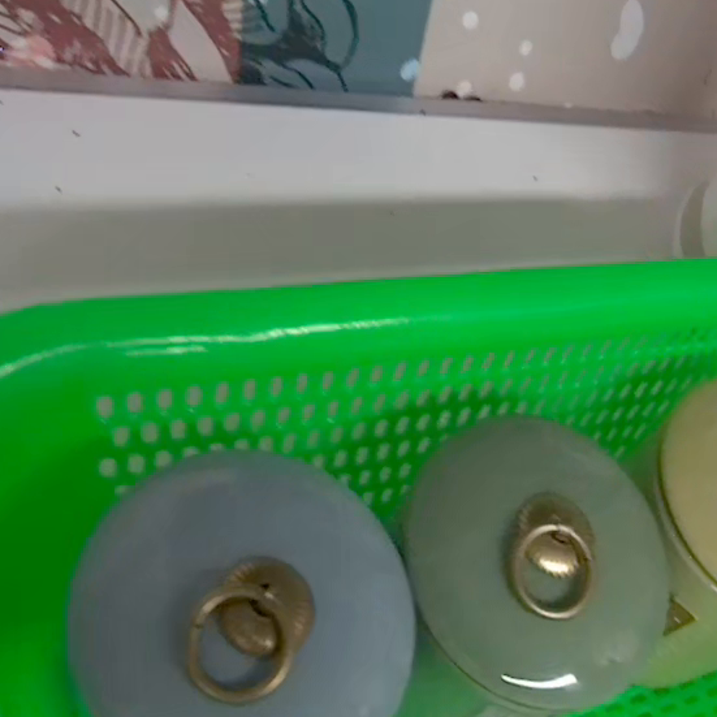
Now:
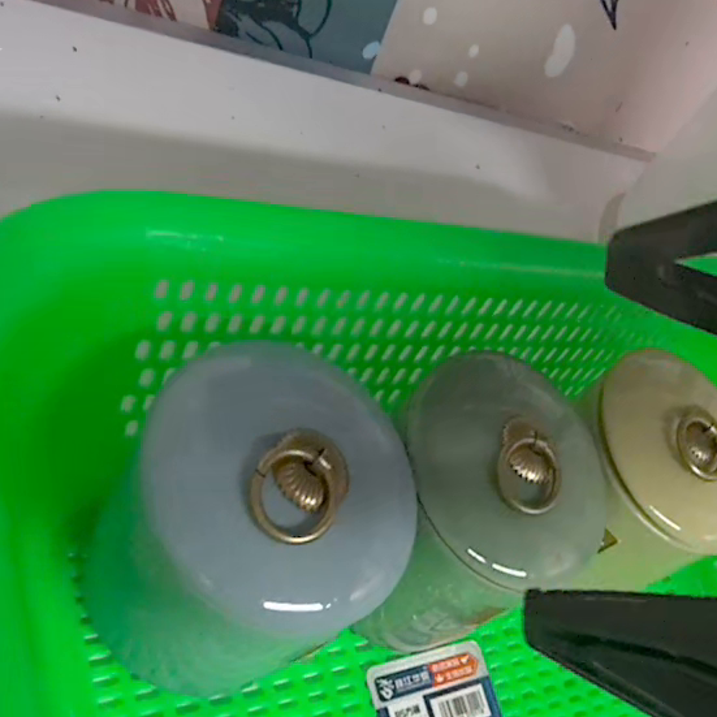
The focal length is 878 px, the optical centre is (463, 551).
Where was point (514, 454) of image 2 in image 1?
[534, 546]
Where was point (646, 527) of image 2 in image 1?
out of view
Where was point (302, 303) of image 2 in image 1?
[278, 393]
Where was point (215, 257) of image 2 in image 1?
[156, 361]
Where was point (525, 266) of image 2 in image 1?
[551, 305]
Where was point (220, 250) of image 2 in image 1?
[161, 353]
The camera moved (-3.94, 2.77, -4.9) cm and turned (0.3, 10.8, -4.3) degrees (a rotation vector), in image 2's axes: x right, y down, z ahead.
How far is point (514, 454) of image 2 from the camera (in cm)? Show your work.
In image 1: (534, 546)
Lens distortion: small
With the camera's turn undone = (534, 546) rotated by (-0.3, -10.8, 4.3) degrees = (368, 550)
Shift in x = 368 - 514 = -146 px
Pixels from centre = 368 - 463 = -95 px
Depth = (focal length * move right - pixels from centre * move ahead) / shift = (878 * (-3.94) - (-95) * (-4.9)) / (-146) = (-3459.32 - 465.5) / (-146) = -3924.82 / (-146) = 26.9 cm
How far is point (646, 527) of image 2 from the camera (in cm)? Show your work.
In image 1: out of view, so can't triangulate
Depth by eye ~ 31.2 cm
